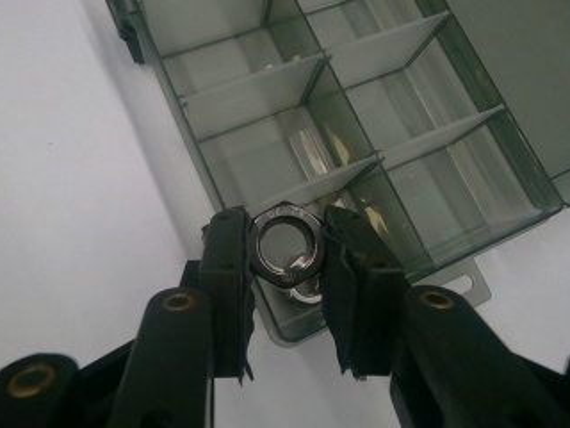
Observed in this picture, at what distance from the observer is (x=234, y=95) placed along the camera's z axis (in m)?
0.157

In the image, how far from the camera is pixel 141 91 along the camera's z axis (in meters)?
0.185

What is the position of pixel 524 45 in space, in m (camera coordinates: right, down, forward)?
(0.135, -0.096, 0.231)

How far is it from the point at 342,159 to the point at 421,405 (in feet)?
0.432

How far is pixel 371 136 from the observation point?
20.3cm

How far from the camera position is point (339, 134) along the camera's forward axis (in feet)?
0.574

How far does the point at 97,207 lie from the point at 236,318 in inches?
4.96

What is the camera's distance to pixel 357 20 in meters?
0.216

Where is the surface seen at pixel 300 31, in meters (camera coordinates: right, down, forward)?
(0.006, -0.080, 0.170)

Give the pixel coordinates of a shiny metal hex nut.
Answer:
(284,245)

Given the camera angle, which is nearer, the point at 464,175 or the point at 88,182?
the point at 88,182

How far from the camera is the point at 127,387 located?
0.048m

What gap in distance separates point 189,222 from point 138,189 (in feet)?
0.093

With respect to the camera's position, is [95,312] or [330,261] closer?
[330,261]

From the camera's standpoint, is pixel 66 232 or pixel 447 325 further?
pixel 66 232

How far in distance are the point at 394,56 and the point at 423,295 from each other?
155 mm

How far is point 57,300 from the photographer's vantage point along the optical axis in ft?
0.516

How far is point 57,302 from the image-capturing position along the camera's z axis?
0.157m
